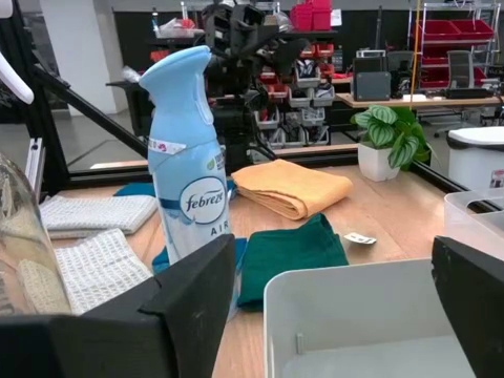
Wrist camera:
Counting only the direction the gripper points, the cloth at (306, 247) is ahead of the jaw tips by 27.1 cm.
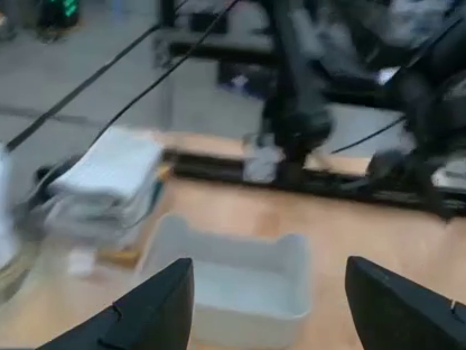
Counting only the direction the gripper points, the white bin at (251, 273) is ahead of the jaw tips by 36.0 cm.
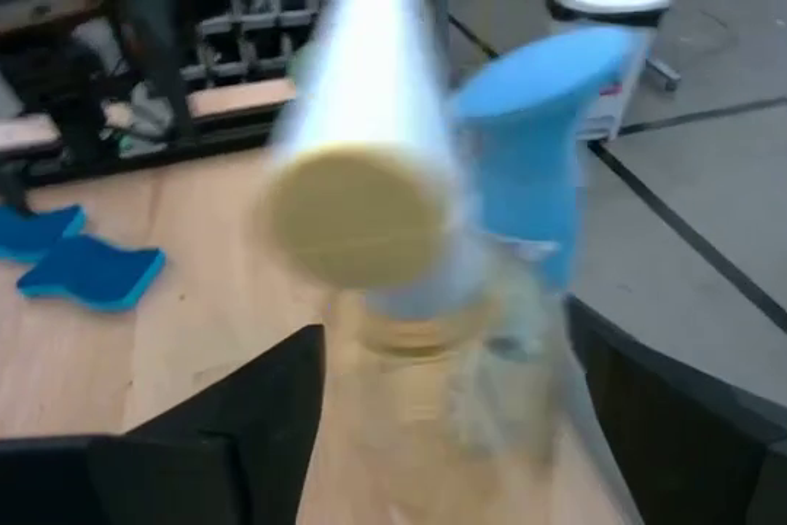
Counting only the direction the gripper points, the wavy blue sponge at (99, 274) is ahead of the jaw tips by 29.1 cm.
